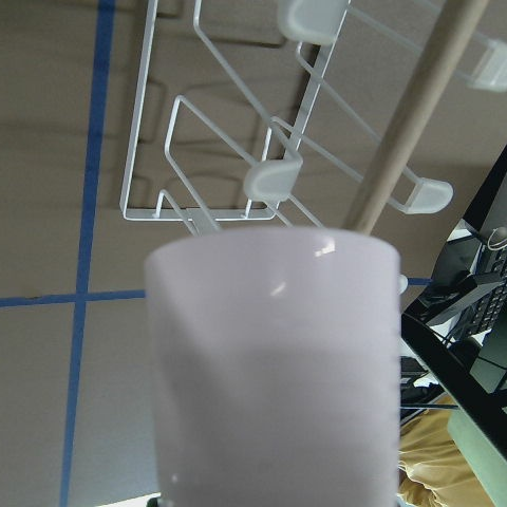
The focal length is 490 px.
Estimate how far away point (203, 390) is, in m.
0.105
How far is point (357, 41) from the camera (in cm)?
35.8
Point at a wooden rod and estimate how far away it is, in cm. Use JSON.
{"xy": [458, 18], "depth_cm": 17.4}
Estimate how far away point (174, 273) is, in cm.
11.1
